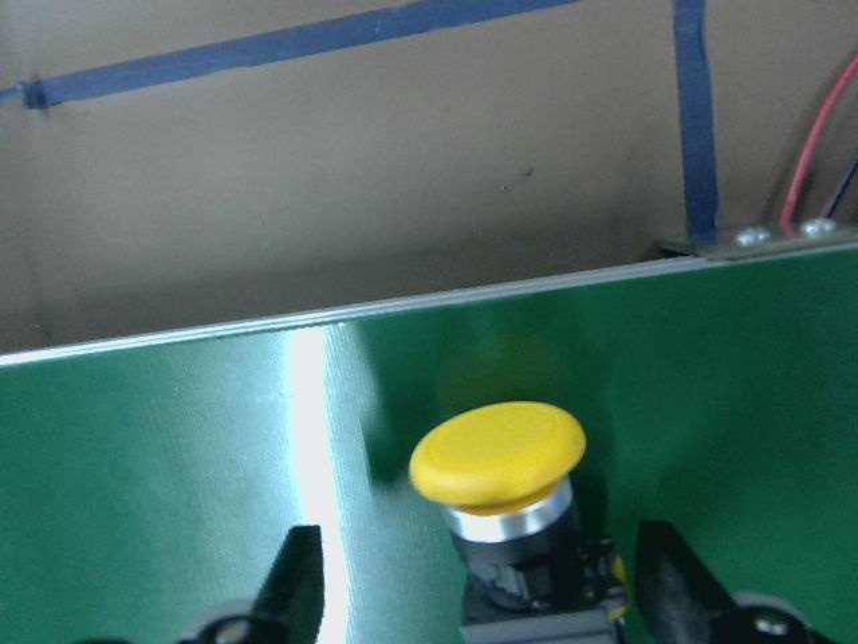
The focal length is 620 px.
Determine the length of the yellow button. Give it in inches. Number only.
1.6
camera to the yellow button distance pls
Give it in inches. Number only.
5.3
